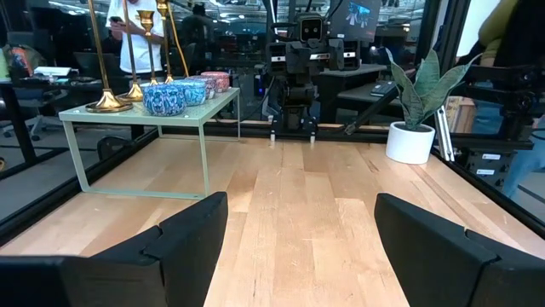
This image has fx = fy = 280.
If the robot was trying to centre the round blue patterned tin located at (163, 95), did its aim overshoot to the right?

yes

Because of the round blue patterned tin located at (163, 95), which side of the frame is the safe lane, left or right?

right

